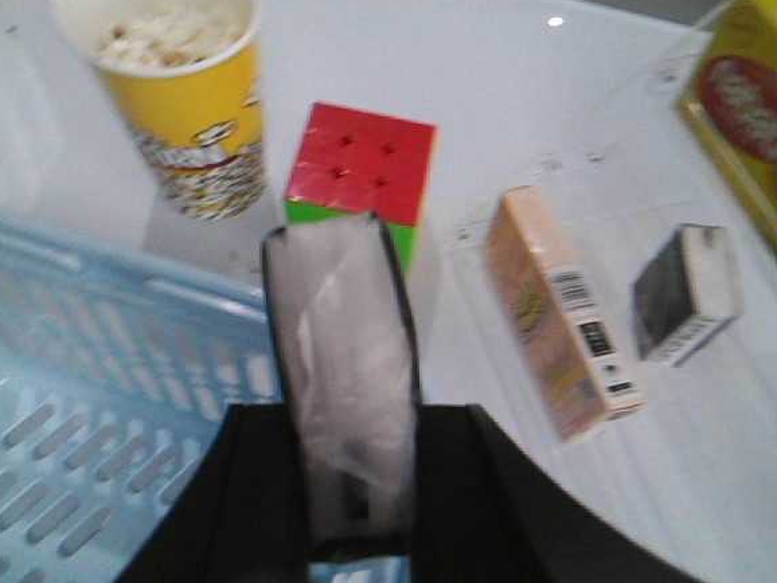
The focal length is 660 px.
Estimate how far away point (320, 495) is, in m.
0.096
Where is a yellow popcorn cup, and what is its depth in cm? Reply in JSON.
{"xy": [192, 117], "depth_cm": 39.3}
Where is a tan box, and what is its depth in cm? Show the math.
Pixel: (581, 372)
Opposite edges: (501, 198), (603, 419)
Size in the image = sqrt((603 - 501)^2 + (419 - 198)^2) = 243 px
Physical size ≈ 15.3 cm
Distance from the camera = focal length * physical size / size in the image = 660 * 15.3 / 243 = 41.6 cm
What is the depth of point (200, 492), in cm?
9.1
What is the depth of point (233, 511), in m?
0.086
